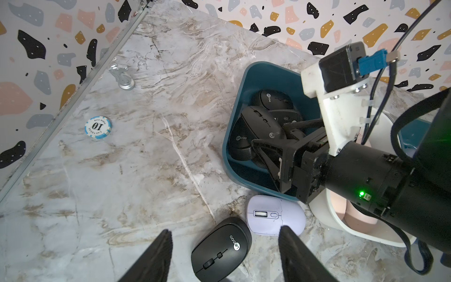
In distance from the camera, the teal bin at column 265, row 75 compared with the black mouse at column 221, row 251 is farther.
the on-screen vertical direction for getting the black mouse to the poker chip is up
Sideways direction for the poker chip to reach alignment with the gripper, in image terms: right.
With respect to the fingertips, the teal bin at column 265, row 75 shows up on the right side of the frame.
Compared with the poker chip, the black mouse sits to the right in the photo.
the on-screen vertical direction for getting the poker chip to the teal bin at column 265, row 75 is up
